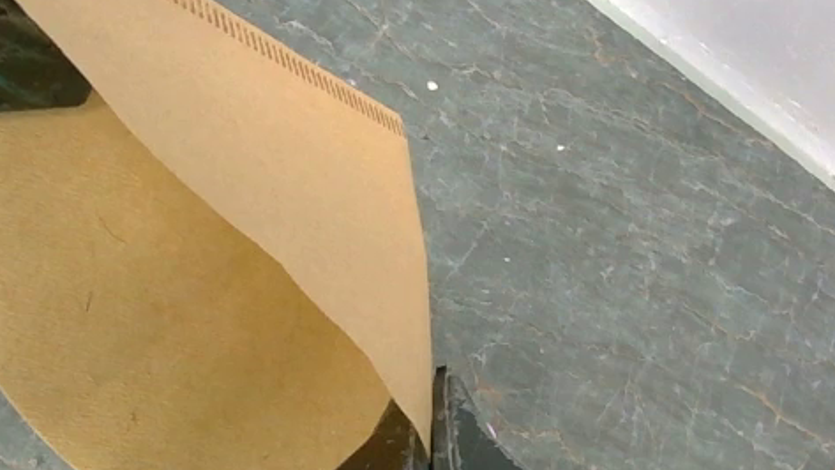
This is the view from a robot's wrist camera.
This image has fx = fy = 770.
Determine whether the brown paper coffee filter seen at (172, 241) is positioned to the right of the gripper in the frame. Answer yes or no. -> no
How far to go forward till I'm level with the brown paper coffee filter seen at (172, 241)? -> 1.7 cm
